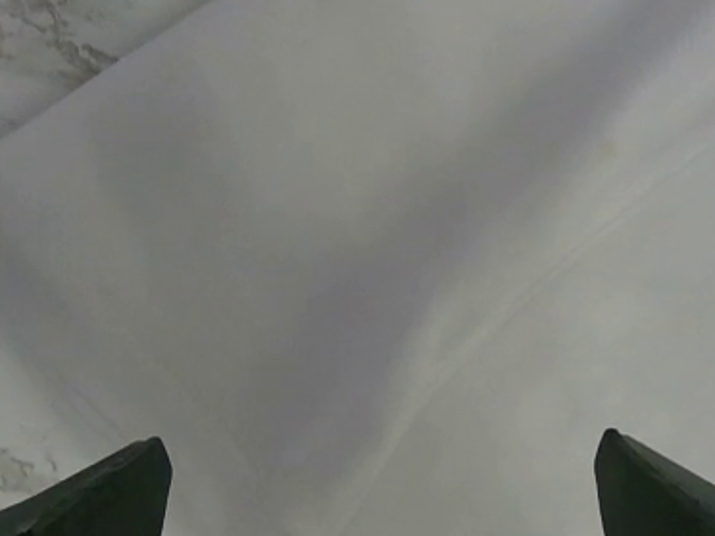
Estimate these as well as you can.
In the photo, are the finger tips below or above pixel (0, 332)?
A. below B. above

A.

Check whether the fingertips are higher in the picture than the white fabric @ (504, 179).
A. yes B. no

B.

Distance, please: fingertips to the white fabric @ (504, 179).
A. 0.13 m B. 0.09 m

B.

